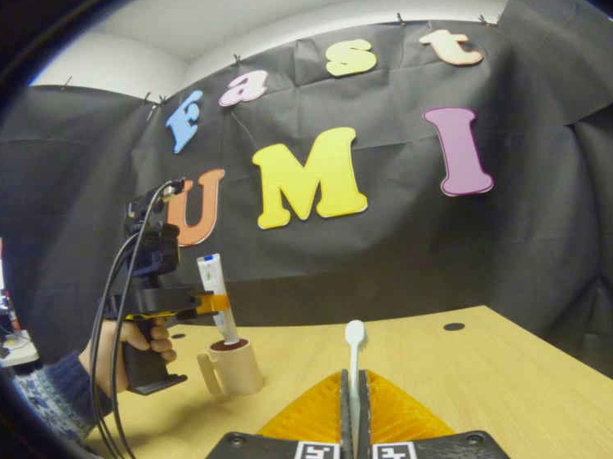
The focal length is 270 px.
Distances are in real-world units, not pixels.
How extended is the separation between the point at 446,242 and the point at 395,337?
32.0cm

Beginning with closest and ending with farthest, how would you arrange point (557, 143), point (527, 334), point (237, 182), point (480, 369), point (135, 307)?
point (135, 307)
point (480, 369)
point (527, 334)
point (557, 143)
point (237, 182)

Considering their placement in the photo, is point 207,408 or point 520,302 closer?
point 207,408

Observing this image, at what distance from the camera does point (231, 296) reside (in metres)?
0.87

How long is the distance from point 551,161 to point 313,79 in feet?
2.89

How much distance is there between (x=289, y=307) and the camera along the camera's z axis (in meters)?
0.80

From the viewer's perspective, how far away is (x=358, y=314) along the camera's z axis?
0.72 metres

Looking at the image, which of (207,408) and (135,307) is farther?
(207,408)

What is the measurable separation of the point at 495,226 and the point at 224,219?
0.86 metres

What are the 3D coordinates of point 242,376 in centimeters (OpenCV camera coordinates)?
(-11.1, 24.9, 33.7)

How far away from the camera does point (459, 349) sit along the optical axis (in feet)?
1.22

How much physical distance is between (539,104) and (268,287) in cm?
112.6

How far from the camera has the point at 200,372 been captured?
17.60 inches

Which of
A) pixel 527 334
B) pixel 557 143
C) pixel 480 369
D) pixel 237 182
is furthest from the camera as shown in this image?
pixel 237 182

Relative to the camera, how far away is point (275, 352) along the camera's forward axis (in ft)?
1.78

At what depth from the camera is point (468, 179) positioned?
58.2cm

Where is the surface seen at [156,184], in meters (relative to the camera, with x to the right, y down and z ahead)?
(-0.732, -0.260, 1.096)

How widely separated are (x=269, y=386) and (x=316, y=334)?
12.24 inches

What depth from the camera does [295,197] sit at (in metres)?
0.81

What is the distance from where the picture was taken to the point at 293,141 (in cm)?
84.1

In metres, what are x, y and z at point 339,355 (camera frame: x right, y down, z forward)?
(0.058, 0.290, 0.473)

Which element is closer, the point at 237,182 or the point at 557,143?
the point at 557,143

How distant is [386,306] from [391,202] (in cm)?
34.1
